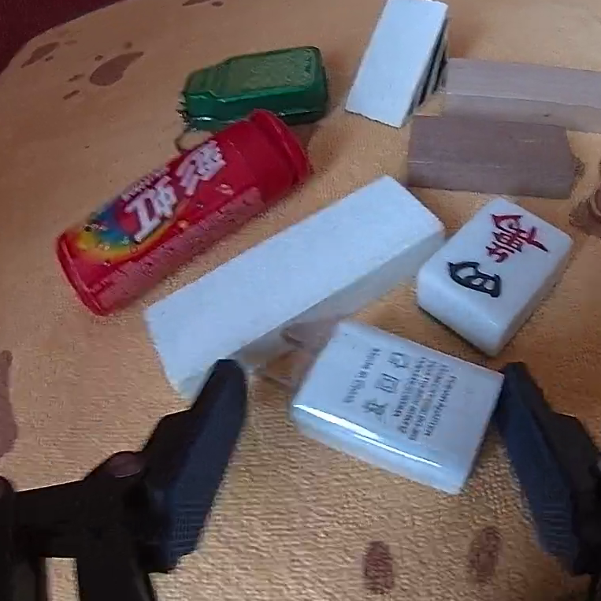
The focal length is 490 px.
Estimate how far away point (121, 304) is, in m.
0.144
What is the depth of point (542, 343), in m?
0.131
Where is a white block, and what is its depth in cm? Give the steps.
Pixel: (505, 260)
Opposite edges: (452, 236), (537, 306)
Size in the image = sqrt((537 - 452)**2 + (306 - 236)**2) = 110 px
Physical size ~ 3.0 cm
Depth = focal length * physical size / size in the image = 490 * 3.0 / 110 = 13.4 cm
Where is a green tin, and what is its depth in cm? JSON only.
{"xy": [286, 83], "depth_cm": 19.6}
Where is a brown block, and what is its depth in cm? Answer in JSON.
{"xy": [461, 153], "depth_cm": 16.5}
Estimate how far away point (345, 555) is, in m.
0.099
